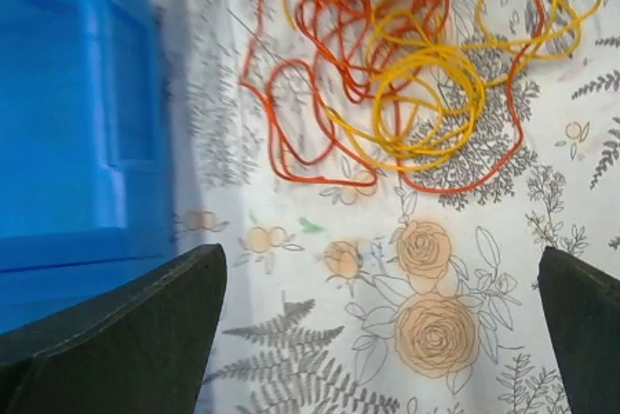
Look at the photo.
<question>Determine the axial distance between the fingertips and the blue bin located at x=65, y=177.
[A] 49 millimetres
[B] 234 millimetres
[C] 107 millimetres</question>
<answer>C</answer>
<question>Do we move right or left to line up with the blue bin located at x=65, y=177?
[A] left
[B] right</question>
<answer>A</answer>
